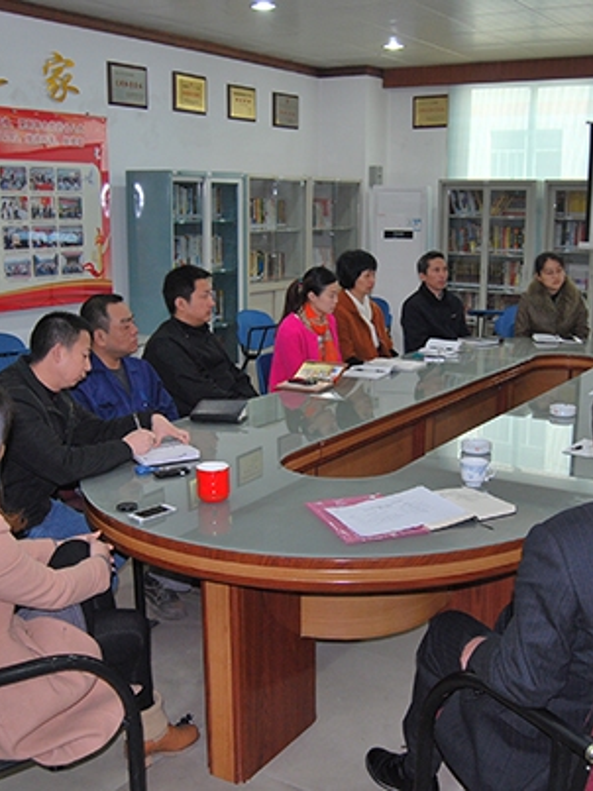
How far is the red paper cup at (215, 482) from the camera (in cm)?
237.3
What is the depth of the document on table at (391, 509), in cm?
228.7
